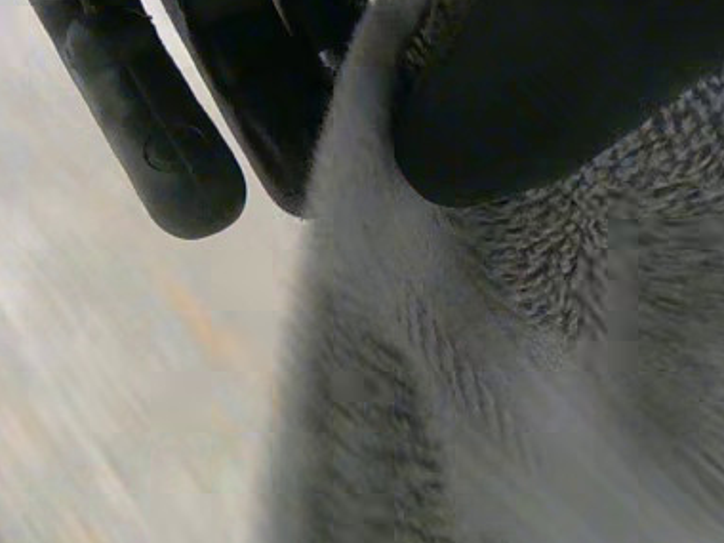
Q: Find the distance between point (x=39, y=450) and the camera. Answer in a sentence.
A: The camera sees point (x=39, y=450) at a depth of 57.1cm.
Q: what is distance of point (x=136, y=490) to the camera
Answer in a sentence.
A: Measured from the camera, point (x=136, y=490) is 54.3cm away.
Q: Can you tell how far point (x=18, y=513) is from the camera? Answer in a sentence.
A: Point (x=18, y=513) has a depth from the camera of 56.1cm.
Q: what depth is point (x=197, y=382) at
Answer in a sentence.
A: The distance between the camera and point (x=197, y=382) comes out to 55.5cm.
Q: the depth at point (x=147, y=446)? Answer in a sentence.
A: The camera sees point (x=147, y=446) at a depth of 55.0cm.
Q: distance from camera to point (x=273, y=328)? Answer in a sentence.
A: Point (x=273, y=328) lies at roughly 55.9cm from the camera.
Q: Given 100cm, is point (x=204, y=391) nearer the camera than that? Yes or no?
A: yes
